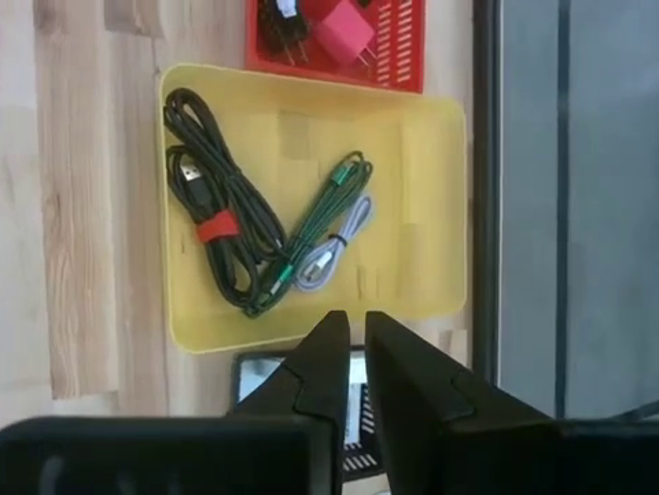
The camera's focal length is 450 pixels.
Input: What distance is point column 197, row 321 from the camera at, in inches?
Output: 13.6 in
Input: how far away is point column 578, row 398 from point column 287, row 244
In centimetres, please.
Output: 218.9 cm
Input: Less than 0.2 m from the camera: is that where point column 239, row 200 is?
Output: No
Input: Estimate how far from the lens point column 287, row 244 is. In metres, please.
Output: 0.373 m
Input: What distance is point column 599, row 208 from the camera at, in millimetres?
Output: 2080 mm
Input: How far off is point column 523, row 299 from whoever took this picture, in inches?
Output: 73.5 in
